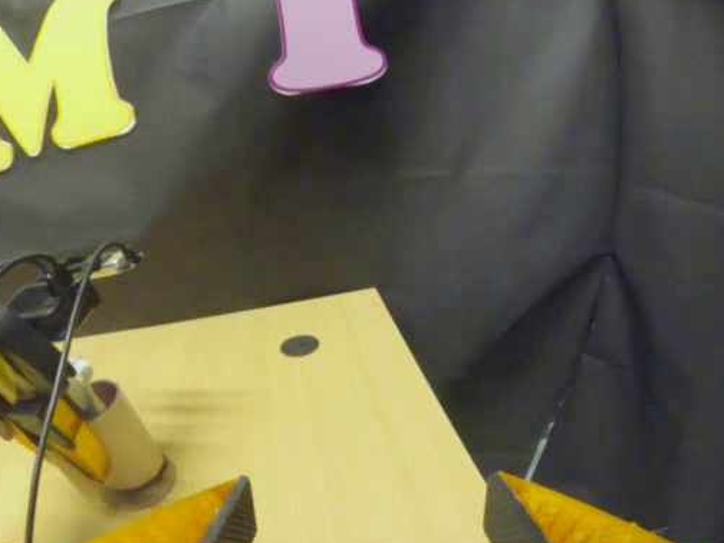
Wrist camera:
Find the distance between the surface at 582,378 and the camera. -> The surface at 582,378 sits about 848 mm away.
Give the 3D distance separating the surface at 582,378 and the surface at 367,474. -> That's roughly 631 mm.
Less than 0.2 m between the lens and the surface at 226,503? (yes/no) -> yes
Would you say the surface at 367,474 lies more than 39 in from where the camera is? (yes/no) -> no
